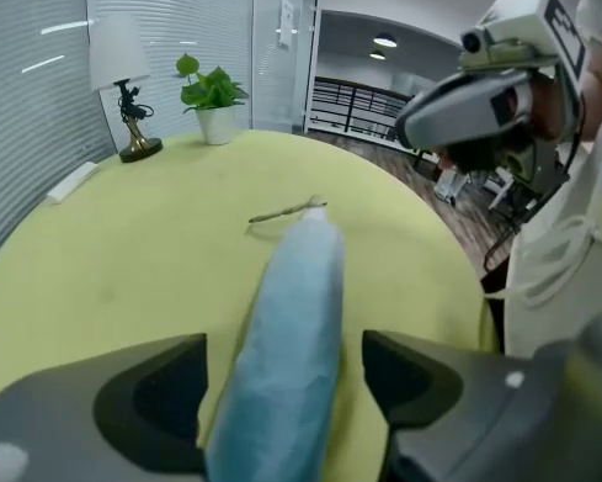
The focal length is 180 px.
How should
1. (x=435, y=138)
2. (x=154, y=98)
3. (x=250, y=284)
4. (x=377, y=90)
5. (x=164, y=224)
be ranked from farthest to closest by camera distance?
1. (x=377, y=90)
2. (x=154, y=98)
3. (x=164, y=224)
4. (x=250, y=284)
5. (x=435, y=138)

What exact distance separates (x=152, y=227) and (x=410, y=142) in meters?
0.30

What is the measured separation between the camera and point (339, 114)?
3.10 m

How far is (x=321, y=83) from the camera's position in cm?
280.1

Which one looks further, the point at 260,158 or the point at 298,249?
the point at 260,158

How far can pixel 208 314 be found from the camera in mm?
147

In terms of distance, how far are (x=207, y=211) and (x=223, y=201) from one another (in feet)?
0.10

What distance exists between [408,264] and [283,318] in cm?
18.8

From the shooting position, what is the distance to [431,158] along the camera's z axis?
9.618ft

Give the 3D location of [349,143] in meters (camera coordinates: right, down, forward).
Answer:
(0.833, -1.641, 2.921)

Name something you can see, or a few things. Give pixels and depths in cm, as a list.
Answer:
- blue umbrella (289, 296): 10.4 cm

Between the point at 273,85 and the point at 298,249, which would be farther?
the point at 273,85

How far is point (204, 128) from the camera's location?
1.295 ft

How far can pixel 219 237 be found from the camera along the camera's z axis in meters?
0.21

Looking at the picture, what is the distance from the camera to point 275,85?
146.2 cm

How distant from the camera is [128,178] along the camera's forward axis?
0.976ft

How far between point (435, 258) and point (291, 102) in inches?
99.00

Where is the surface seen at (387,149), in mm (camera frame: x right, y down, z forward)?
(1562, -1621, 3022)
